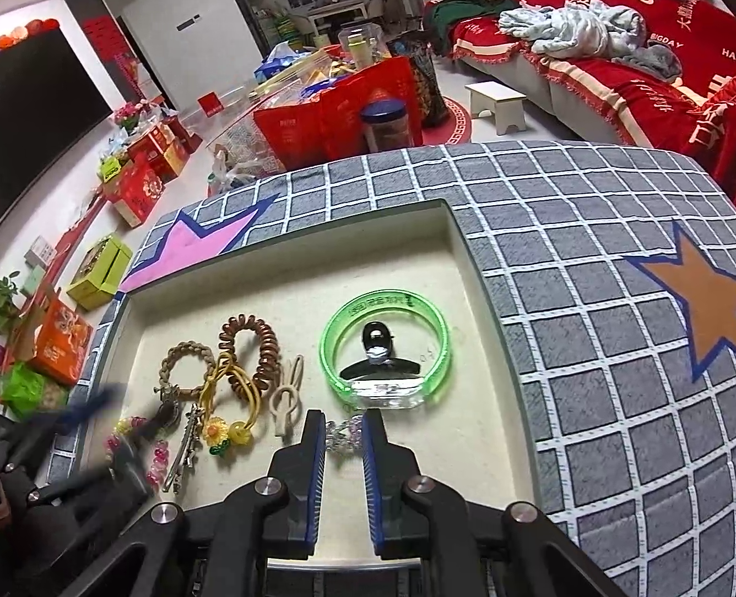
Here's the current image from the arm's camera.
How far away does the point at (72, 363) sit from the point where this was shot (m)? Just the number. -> 1.059
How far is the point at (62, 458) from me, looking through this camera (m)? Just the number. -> 0.199
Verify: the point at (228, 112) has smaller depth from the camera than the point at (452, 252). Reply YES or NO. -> NO
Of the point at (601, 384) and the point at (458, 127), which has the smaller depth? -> point at (601, 384)
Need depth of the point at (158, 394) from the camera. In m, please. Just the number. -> 0.218
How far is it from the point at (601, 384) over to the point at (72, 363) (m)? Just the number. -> 1.710
